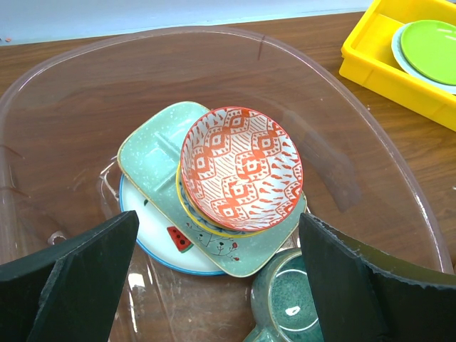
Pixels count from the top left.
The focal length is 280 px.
Q: am I lined up on the red patterned bowl near [241, 162] to within 50 millimetres
Reply YES or NO.
A: NO
Q: Side offset from my fingertips to the teal mug (millimeters)? A rough figure will do. Spell it out.
A: right by sixty-nine millimetres
Q: Tell me the along-axis distance from the gripper's tips to the red patterned bowl near [241, 162]. Report lengths in millimeters. A rough figure will do. Spell it out.
A: one hundred twenty-seven millimetres
Q: Should you shift left or right to be lined up with the watermelon slice?
A: left
Q: How far away along the pointing direction is the watermelon slice from the gripper fingertips (millimeters)? A rough figure will do. Spell it out.
A: sixty-nine millimetres
Q: Can you tell how far the teal mug is from the camera (millimeters)? A rough figure will do. Spell it out.
A: three hundred twenty-five millimetres
